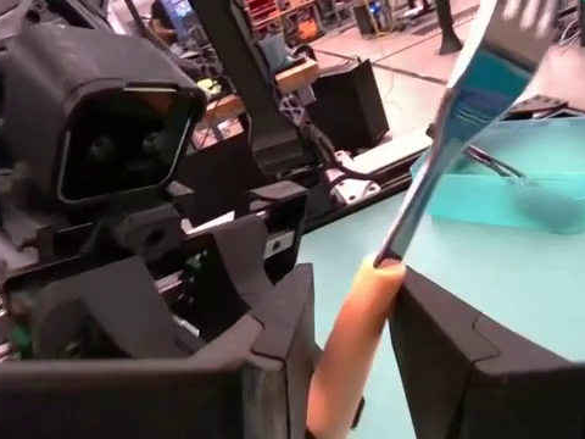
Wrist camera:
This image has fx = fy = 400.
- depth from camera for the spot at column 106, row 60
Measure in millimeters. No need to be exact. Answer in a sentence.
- In this image, the depth of the spot at column 106, row 60 is roughly 122 mm.
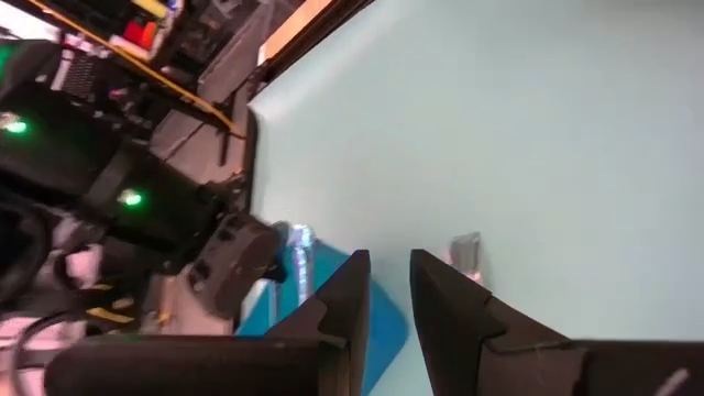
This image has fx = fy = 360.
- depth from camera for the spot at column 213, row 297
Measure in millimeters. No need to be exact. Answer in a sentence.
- In this image, the depth of the spot at column 213, row 297 is roughly 175 mm.
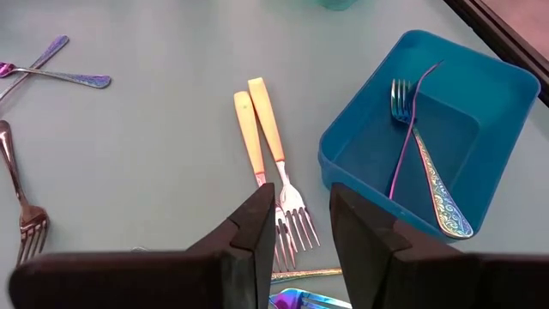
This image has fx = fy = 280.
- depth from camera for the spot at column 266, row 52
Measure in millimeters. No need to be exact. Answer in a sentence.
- In this image, the depth of the spot at column 266, row 52 is roughly 371 mm.
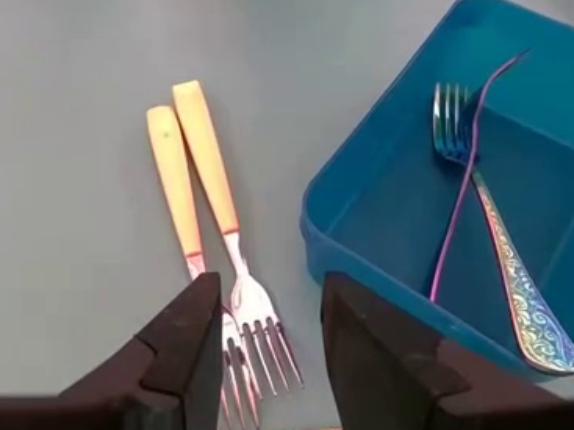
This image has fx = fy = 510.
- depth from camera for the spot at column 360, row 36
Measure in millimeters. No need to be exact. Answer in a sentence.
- In this image, the depth of the spot at column 360, row 36 is roughly 375 mm.
